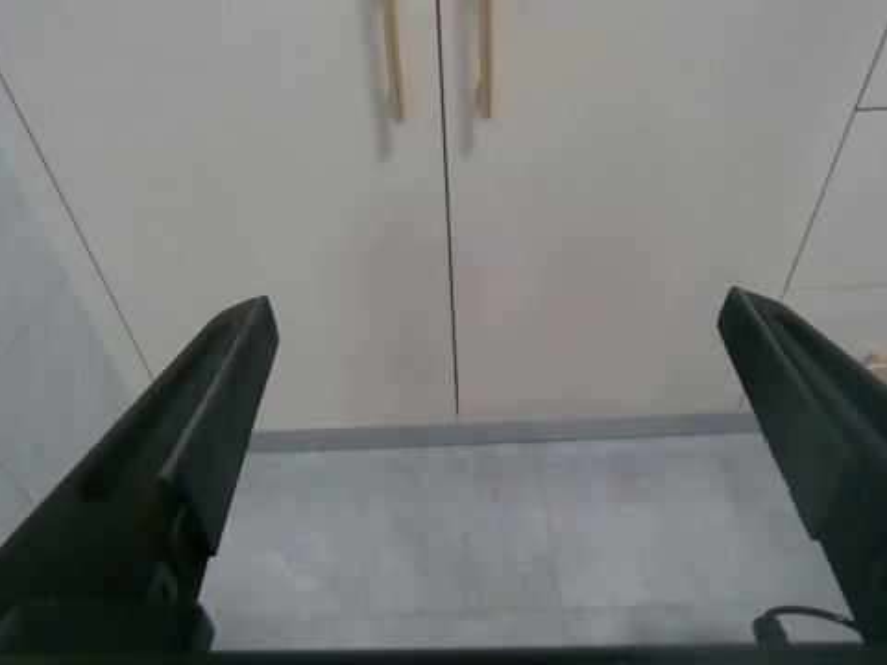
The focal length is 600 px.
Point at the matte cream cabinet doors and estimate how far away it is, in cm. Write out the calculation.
Pixel: (645, 202)
Endpoints: (453, 209), (812, 209)
Apparent size = 812 − 453 = 359 px
Actual size ≈ 40.7 cm
Depth = focal length × actual size / apparent size = 600 × 40.7 / 359 = 68.0 cm
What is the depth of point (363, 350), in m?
0.80
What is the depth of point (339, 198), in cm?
65.0
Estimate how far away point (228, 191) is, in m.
0.64
